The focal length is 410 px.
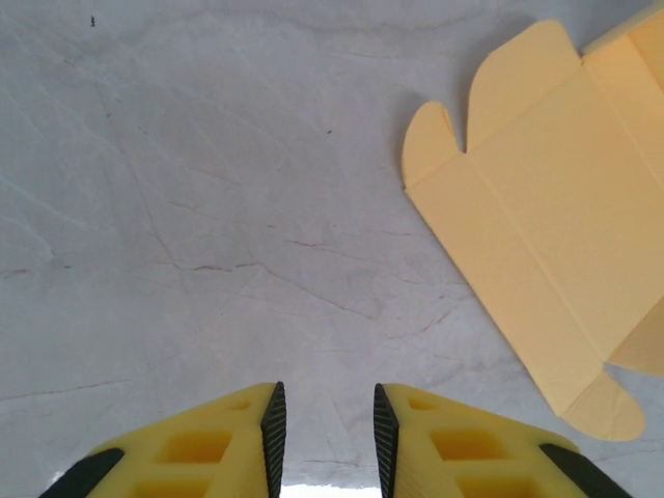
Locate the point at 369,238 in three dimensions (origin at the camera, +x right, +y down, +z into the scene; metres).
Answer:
(0.021, -0.006, 0.196)

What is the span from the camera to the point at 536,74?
22.8 centimetres

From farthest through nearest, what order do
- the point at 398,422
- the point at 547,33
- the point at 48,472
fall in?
the point at 547,33 → the point at 48,472 → the point at 398,422

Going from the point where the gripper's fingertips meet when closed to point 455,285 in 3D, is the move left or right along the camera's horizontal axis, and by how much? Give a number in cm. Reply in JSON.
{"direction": "right", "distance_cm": 6.5}

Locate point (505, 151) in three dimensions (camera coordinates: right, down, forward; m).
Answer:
(0.097, -0.053, 0.219)

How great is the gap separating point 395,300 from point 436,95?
0.11 metres

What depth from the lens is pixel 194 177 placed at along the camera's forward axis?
0.584 ft

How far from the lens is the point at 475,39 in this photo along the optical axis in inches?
8.63

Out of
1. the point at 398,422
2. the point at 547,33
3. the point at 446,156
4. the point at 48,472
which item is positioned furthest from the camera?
the point at 547,33

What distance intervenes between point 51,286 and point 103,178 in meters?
0.05

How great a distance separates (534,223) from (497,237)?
0.083ft

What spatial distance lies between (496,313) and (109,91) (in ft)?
0.69

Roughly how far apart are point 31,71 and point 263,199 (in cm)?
10.7

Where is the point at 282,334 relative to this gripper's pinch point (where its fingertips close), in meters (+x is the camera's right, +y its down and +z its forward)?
(-0.020, 0.003, 0.090)

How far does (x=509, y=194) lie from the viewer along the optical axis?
8.57 inches

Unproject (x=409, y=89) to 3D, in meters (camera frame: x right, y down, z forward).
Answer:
(0.042, -0.082, 0.207)

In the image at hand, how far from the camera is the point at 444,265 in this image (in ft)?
0.67

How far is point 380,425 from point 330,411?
106mm

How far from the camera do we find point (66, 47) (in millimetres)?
169

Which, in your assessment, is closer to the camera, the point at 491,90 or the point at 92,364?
the point at 92,364

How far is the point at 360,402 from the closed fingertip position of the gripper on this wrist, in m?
0.10

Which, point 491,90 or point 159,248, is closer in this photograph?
point 159,248

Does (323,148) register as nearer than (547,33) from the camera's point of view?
Yes

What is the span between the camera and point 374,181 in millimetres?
199

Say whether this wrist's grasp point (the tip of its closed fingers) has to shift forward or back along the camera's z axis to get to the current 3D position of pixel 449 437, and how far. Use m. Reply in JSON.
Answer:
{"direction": "back", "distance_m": 0.024}

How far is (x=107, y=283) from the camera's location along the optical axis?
0.547 feet

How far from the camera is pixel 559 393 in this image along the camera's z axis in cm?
21.7
